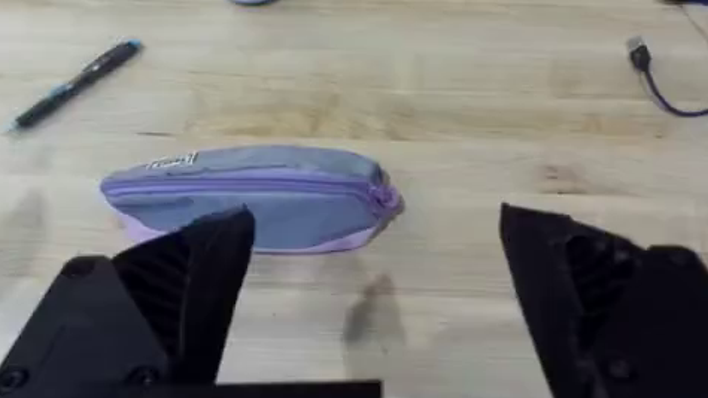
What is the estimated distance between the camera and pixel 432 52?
51.1cm

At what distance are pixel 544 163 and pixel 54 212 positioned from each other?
436 mm

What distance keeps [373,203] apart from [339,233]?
0.04 metres

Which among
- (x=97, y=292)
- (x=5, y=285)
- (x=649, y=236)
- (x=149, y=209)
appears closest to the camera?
(x=97, y=292)

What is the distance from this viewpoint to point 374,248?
46.5cm

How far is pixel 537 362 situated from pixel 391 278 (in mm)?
133

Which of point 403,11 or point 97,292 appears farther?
point 403,11

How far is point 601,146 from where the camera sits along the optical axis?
0.47 m

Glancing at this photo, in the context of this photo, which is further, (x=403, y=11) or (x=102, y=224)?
(x=403, y=11)

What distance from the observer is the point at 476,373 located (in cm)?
43.2

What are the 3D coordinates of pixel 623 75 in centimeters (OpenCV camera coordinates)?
(24.9, -11.4, 49.0)

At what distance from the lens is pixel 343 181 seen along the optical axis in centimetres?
38.8

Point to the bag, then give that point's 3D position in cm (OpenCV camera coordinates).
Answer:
(251,197), at (-7.2, -0.1, 38.7)

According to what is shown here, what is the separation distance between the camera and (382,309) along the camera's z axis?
0.45 metres

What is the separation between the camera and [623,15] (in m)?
0.51

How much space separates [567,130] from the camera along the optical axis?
0.48m

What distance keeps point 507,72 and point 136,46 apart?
1.166 ft

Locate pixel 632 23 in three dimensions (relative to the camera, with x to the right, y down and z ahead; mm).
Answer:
(266, -168, 505)
